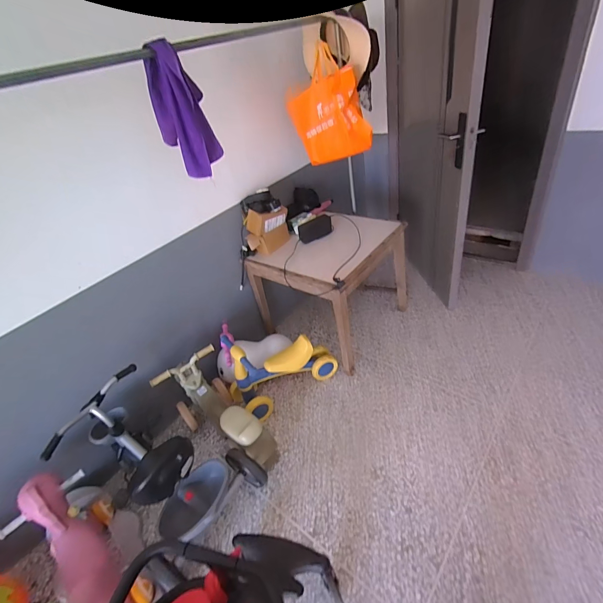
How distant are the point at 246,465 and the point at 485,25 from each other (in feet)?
6.439

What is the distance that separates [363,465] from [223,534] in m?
0.623

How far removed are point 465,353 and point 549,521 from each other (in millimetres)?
808

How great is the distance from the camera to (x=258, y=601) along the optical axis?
2.584 ft

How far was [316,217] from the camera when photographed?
185.0 centimetres

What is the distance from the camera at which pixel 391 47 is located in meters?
2.041

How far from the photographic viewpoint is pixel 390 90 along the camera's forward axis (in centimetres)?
218.5

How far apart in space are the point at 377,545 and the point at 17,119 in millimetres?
1877

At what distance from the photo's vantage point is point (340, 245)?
72.18 inches

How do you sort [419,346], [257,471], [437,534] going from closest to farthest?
[437,534]
[257,471]
[419,346]

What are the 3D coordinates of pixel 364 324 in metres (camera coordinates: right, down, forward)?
(0.395, 0.146, 2.136)

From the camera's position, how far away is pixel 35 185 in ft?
3.932

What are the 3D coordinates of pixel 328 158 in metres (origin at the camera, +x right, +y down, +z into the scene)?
(0.134, -0.707, 1.690)

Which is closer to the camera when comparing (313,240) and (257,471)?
(257,471)

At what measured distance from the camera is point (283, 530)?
4.306 ft

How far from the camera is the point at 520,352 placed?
177.2cm

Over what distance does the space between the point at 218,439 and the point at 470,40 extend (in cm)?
204.4

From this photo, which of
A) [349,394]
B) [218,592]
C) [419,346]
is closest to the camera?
[218,592]

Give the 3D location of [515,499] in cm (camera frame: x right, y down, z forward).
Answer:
(79.2, 73.4, 126.3)

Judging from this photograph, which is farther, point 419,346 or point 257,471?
point 419,346

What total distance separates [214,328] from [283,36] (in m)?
1.517

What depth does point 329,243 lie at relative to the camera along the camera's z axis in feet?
6.047
